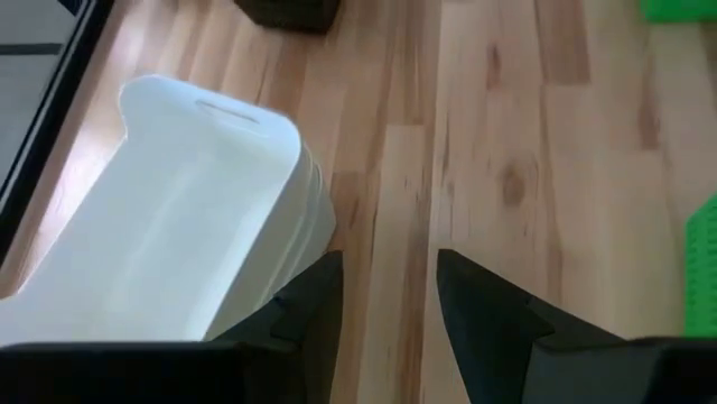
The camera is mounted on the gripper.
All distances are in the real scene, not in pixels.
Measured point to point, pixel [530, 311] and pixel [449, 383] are 0.22 m apart.
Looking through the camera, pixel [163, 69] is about 0.40 m away.
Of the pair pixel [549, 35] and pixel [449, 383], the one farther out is pixel [549, 35].
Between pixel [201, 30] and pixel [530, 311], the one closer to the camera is pixel [530, 311].
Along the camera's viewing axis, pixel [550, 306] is 0.07 m out.
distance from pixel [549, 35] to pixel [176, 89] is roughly 0.32 m
